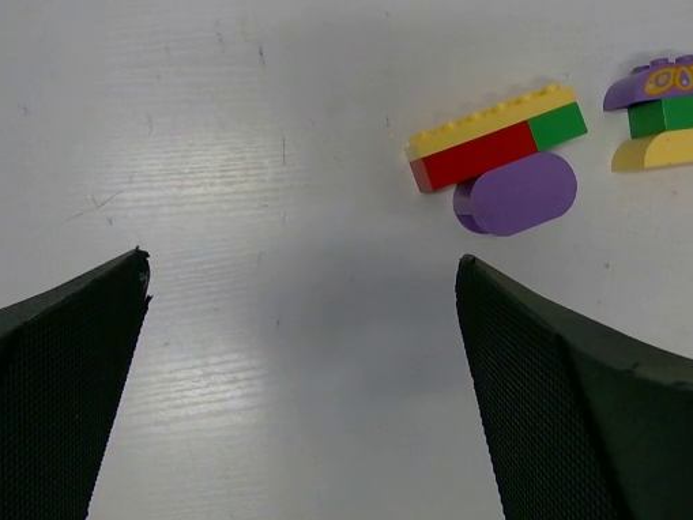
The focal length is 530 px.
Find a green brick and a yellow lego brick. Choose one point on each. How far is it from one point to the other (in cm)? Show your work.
Green brick: at (560, 125), depth ≈ 29.9 cm
Yellow lego brick: at (530, 105), depth ≈ 29.9 cm
Offset across the image ≈ 2.0 cm
Depth offset = 29.9 - 29.9 = 0.0 cm
Straight-line distance = √(offset across the image² + depth offset²) = √(2.0² + 0.0²) = 2.0 cm
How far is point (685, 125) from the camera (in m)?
0.303
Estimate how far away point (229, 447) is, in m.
0.314
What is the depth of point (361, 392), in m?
0.320
